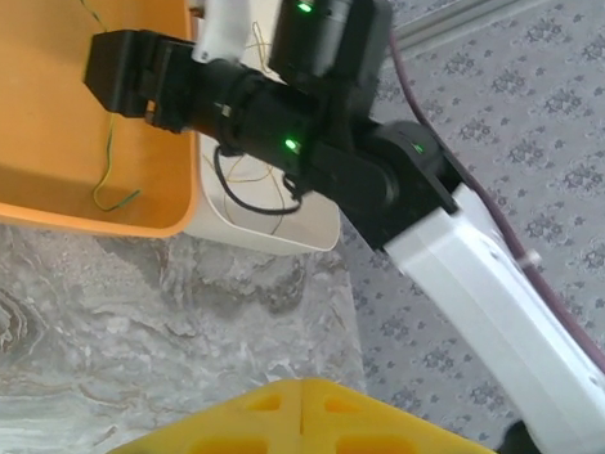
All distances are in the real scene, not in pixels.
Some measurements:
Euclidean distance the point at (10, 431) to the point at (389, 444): 38 centimetres
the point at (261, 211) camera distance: 63 centimetres
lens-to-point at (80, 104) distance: 46 centimetres
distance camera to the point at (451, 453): 6 centimetres
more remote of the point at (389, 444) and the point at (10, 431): the point at (10, 431)
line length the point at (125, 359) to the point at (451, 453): 43 centimetres
